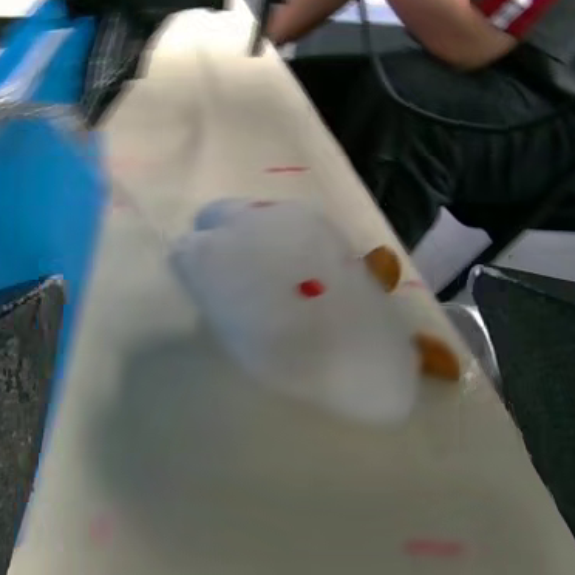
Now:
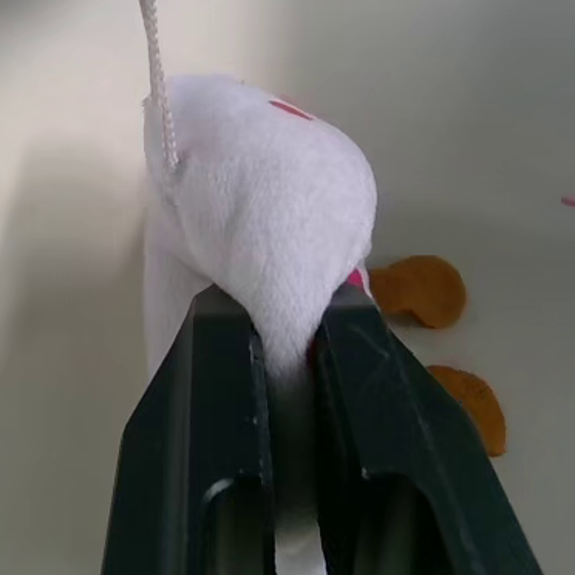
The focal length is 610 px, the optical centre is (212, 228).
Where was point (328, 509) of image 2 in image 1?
on the gripper
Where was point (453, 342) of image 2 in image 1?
out of view
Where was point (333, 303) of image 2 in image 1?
on the gripper
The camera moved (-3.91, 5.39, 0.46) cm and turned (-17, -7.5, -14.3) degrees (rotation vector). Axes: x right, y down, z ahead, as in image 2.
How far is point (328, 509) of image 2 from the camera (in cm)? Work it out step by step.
Same point in image 1: it moves with the camera, so can't triangulate
Depth ≈ 6.5 cm
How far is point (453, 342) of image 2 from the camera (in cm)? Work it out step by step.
Same point in image 1: out of view, so can't triangulate
Depth ≈ 13.7 cm
